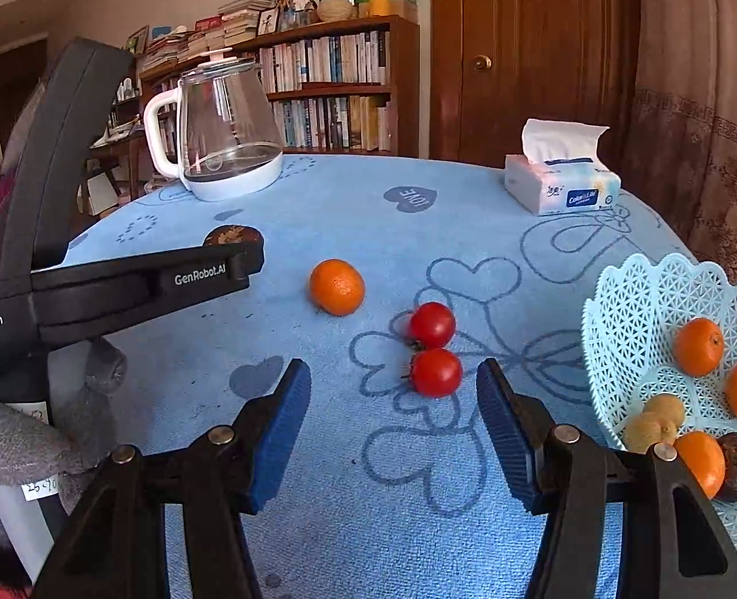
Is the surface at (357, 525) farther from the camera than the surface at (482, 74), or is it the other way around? the surface at (482, 74)
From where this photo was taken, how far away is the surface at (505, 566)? 4.3in
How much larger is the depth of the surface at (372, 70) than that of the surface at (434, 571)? 38.6in
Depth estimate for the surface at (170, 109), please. 62.6in
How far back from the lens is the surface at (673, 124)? 22.8in
